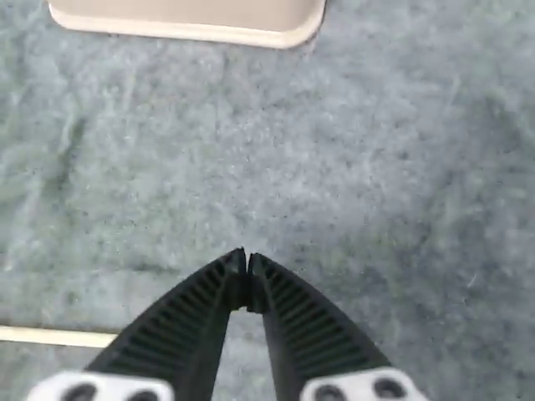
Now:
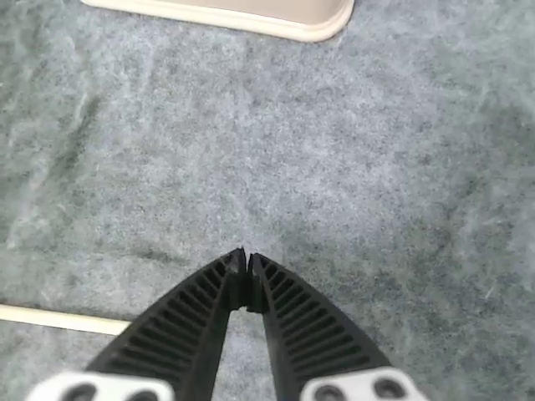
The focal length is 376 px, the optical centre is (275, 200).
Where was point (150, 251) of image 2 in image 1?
[143, 263]
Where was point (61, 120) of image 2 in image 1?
[50, 143]
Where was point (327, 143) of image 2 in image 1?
[307, 146]
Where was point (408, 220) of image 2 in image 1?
[390, 215]
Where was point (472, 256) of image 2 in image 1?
[454, 246]
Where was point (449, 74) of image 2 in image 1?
[422, 70]
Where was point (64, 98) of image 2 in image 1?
[52, 120]
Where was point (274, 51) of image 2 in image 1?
[250, 60]
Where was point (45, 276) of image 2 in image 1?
[45, 296]
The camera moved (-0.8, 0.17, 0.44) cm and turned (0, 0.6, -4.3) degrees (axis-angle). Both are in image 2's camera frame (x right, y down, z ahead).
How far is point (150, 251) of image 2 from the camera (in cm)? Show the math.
In image 1: (143, 263)
Lens distortion: small
Without the rotation = (143, 263) rotated by (0, -0.6, 4.3) degrees = (134, 253)
Shift in x = 134 - 150 = -16 px
Pixels from centre = 134 - 275 = -141 px
Depth = (focal length * move right - pixels from centre * move ahead) / shift = (376 * (-0.8) - (-141) * 0.44) / (-16) = (-300.8 - (-62.04)) / (-16) = -238.76 / (-16) = 14.9 cm
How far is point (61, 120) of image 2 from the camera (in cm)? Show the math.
In image 1: (50, 143)
Lens distortion: small
Without the rotation = (50, 143) rotated by (0, -0.6, 4.3) degrees = (50, 126)
Shift in x = 50 - 61 = -11 px
Pixels from centre = 50 - 275 = -225 px
Depth = (focal length * move right - pixels from centre * move ahead) / shift = (376 * (-0.8) - (-225) * 0.44) / (-11) = (-300.8 - (-99)) / (-11) = -201.8 / (-11) = 18.3 cm
